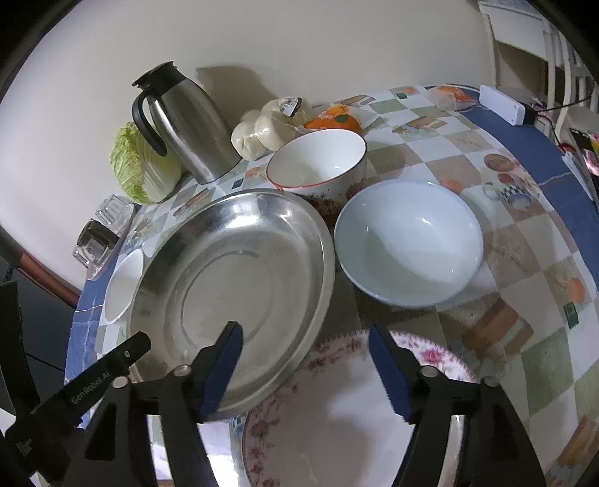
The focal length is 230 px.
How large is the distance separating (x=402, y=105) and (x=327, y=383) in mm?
483

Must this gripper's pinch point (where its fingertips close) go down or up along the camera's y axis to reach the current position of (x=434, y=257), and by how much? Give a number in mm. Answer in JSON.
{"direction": "up", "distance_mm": 43}

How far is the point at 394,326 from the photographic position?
174 millimetres

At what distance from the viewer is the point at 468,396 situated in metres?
0.058

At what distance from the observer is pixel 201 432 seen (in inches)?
6.79

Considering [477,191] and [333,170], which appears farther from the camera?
[333,170]

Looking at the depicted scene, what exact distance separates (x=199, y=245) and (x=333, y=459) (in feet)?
0.873

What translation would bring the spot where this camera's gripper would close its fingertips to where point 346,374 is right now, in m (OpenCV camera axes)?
(0.032, 0.047, 0.030)

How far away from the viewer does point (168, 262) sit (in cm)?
25.0

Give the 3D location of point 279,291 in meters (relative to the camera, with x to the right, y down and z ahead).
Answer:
(-0.021, 0.023, 0.197)

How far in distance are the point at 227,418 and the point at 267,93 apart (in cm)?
55.9

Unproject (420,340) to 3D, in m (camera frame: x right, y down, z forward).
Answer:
(0.078, 0.051, 0.134)

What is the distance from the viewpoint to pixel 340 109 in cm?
31.8

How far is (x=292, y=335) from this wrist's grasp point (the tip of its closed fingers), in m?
0.044

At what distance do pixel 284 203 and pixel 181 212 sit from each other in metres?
0.296

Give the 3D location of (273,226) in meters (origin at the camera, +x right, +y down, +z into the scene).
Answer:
(-0.031, -0.039, 0.235)

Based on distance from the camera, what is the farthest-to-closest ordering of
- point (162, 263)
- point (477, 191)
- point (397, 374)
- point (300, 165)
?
point (300, 165)
point (162, 263)
point (477, 191)
point (397, 374)

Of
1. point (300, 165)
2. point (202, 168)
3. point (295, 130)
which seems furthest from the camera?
point (202, 168)

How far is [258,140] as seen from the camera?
0.357 meters

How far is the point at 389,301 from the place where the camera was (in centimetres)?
13.2

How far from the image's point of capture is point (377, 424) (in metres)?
0.132

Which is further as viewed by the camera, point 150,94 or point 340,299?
point 150,94

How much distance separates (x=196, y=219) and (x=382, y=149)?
0.271 meters

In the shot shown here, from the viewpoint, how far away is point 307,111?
0.371 m

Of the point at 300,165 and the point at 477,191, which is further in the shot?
the point at 300,165

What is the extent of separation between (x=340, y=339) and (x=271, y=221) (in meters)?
0.138

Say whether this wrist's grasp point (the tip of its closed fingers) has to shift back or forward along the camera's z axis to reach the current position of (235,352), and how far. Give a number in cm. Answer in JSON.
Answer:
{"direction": "back", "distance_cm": 3.1}
